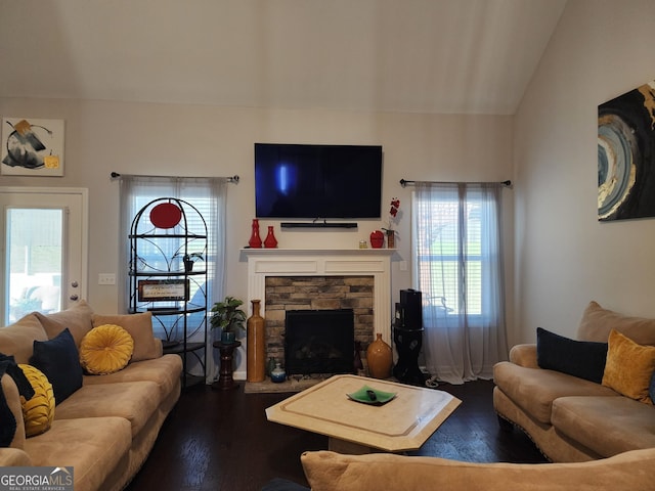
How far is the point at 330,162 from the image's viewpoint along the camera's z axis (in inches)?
169

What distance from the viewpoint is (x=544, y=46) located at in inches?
156

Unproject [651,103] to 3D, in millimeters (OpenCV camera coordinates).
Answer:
(2307, -1010, 2752)

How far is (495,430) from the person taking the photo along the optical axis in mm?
2998

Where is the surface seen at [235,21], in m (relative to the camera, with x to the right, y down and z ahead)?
(-0.87, -2.13, 3.68)

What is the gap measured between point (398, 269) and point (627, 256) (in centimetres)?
210

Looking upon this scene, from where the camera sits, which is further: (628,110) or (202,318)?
(202,318)

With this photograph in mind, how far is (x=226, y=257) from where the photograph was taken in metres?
4.22

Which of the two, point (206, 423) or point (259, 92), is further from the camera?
point (259, 92)

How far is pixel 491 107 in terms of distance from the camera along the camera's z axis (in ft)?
14.8

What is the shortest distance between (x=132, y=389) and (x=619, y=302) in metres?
3.61

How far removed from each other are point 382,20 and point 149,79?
243cm

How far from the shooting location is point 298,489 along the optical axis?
1127 mm

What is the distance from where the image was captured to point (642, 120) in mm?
2828

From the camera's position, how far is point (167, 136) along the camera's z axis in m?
4.18

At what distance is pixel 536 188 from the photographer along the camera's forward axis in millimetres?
4098

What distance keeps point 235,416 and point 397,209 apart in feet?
8.81

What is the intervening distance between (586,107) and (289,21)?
282 cm

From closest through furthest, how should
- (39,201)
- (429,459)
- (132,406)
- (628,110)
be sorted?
(429,459) < (132,406) < (628,110) < (39,201)

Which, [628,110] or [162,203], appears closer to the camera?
[628,110]

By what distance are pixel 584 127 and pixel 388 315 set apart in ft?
8.44

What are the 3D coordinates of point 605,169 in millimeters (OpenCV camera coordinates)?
(2273, -624, 3160)

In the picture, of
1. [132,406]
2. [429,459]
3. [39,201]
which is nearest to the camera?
[429,459]
